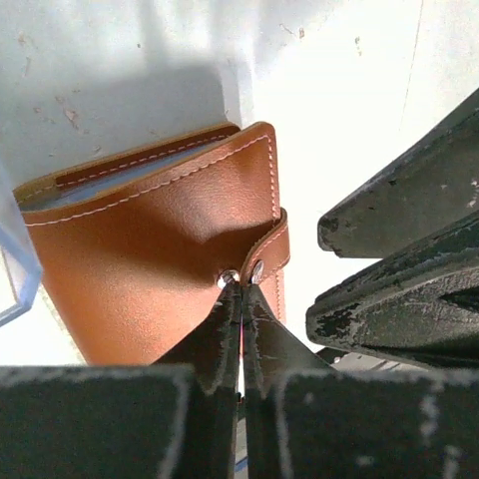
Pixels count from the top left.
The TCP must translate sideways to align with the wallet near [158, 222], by 2.4 centimetres left.
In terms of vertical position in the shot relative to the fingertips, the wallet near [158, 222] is further up.
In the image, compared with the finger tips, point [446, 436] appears lower.
